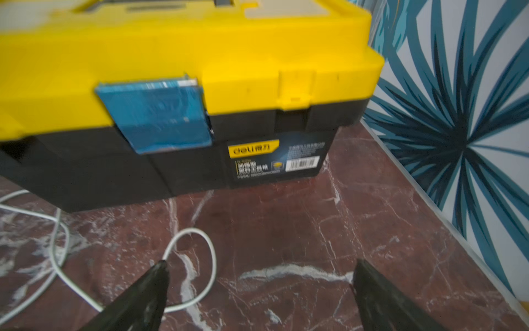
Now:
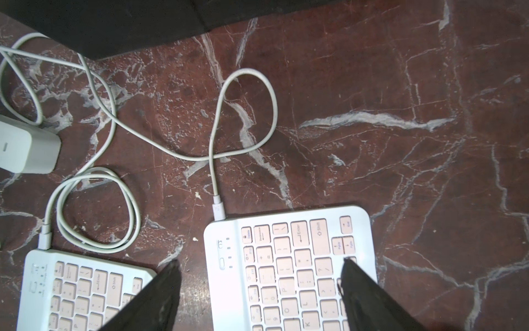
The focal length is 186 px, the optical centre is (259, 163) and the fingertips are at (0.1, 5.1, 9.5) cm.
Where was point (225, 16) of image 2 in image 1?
[188, 188]
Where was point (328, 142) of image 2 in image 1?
[265, 295]
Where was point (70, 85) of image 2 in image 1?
[32, 233]
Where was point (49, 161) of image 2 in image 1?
out of view
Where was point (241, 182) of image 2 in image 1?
out of view
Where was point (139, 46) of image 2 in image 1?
[114, 204]
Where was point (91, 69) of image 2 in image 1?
[62, 219]
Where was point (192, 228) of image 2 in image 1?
out of view
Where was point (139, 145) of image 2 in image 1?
[68, 300]
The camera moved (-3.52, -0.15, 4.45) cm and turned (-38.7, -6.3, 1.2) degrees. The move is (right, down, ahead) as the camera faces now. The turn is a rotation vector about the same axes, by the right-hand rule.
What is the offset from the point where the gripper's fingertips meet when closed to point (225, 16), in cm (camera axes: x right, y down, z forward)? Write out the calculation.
Match in image 1: (188, 188)
Lens distortion: small, but non-square pixels can throw off triangulation
Depth by eye ≈ 16.8 cm
Right of the camera ≈ -3.1 cm
Down from the camera ≈ -12.3 cm
From the fingertips = (right, down, depth) - fingertips = (-3.1, -12.3, 16.8) - (0.1, 5.1, 9.5) = (-3.2, -17.4, 7.3) cm
Would closing now pinch that exact spot? no
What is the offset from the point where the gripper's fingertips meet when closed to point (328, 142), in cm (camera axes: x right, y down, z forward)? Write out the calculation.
Match in image 1: (265, 295)
Lens distortion: small
With the camera's turn undone = (265, 295) rotated by (38.7, 6.3, -1.2) degrees = (284, 152)
Shift in x = 284 - 328 = -44 px
Pixels from centre = 284 - 259 = 25 px
Depth = (focal length × move right - pixels from centre × move ahead) / shift = (186 × (-3.52) - 25 × 4.45) / (-44) = (-654.72 - 111.25) / (-44) = -765.97 / (-44) = 17.4 cm
Right of the camera ≈ 6.5 cm
Down from the camera ≈ -1.8 cm
From the fingertips = (right, down, depth) - fingertips = (6.5, -1.8, 17.4) - (0.1, 5.1, 9.5) = (6.4, -6.9, 7.9) cm
Would closing now pinch that exact spot? no
